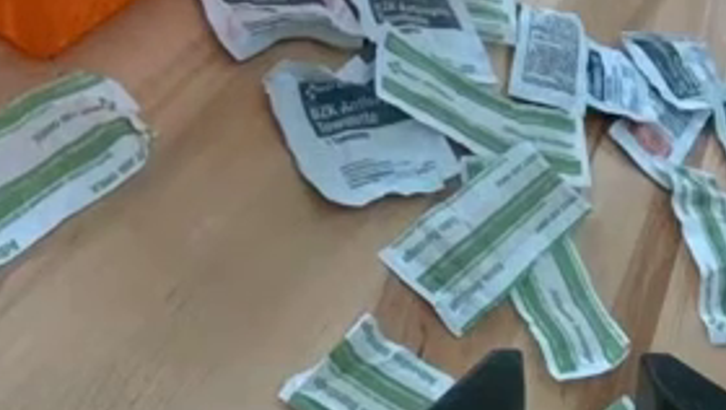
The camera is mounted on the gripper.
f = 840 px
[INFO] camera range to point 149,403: 8.1 inches
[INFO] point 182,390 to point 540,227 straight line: 5.2 inches
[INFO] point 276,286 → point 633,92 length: 7.7 inches
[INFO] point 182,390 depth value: 8.3 inches
